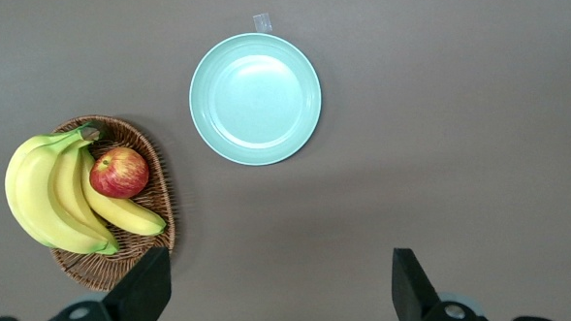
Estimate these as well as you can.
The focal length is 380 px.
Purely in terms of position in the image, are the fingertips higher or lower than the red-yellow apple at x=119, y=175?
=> lower
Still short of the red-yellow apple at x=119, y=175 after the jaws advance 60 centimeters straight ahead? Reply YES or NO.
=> NO
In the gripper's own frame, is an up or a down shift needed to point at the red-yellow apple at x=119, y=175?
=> down
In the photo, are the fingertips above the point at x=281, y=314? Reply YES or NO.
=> YES
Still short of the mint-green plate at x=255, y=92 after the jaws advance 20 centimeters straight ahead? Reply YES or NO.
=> YES
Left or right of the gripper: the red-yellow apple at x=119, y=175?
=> left
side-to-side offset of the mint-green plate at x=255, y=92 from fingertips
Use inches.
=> left 2.7
